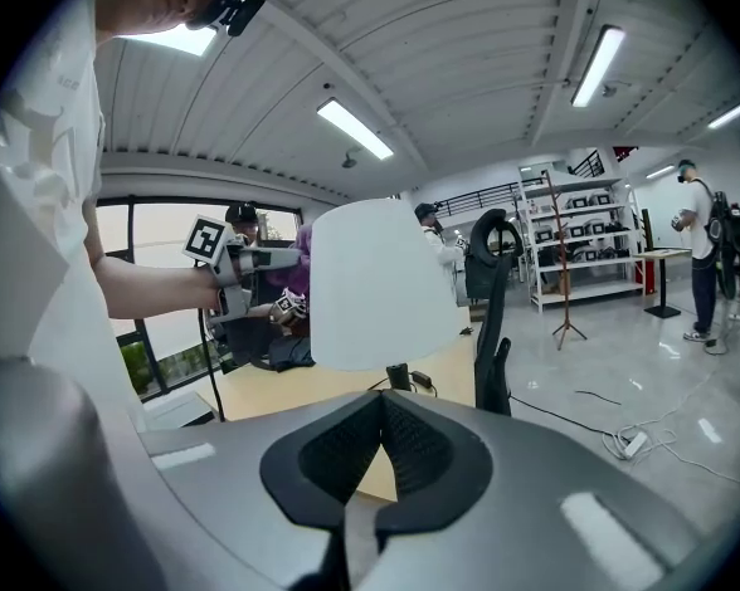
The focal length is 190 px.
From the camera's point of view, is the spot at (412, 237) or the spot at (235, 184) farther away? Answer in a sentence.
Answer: That's the spot at (235, 184).
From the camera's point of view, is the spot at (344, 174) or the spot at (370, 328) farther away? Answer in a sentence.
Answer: That's the spot at (344, 174).
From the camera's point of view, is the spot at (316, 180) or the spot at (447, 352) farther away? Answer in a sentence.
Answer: That's the spot at (316, 180).
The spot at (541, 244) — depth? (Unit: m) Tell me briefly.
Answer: Looks like 2.06 m.
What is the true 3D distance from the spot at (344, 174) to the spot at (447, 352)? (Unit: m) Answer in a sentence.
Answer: They're about 3.38 m apart.
